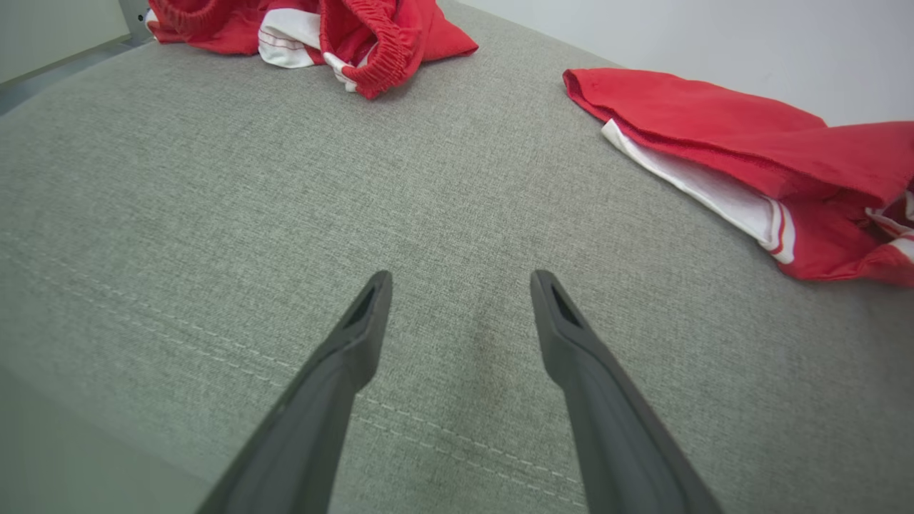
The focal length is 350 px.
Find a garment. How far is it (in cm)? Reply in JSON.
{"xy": [373, 59], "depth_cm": 17.5}
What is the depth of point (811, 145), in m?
0.196
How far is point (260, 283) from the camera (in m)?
0.140
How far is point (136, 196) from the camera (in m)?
0.147
